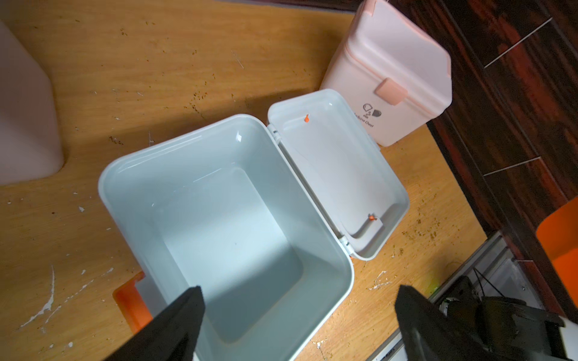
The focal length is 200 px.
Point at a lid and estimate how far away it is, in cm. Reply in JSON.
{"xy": [354, 187], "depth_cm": 29.8}
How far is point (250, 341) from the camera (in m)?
0.253
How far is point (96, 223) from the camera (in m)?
0.250
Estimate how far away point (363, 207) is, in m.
0.293
